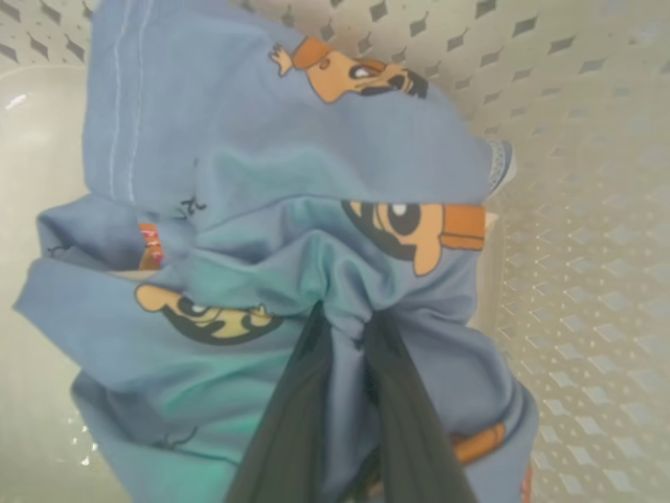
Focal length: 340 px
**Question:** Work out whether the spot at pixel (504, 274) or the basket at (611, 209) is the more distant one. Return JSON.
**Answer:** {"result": "spot at pixel (504, 274)"}

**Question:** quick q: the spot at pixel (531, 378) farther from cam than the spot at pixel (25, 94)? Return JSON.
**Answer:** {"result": true}

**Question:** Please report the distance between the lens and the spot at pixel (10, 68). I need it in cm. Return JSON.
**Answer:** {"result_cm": 10.5}

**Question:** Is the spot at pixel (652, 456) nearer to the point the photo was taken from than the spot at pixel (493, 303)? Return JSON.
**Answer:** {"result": true}

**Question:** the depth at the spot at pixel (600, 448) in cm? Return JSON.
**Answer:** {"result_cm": 11.1}

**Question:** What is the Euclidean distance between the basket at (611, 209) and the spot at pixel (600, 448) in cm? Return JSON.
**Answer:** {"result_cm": 8.4}

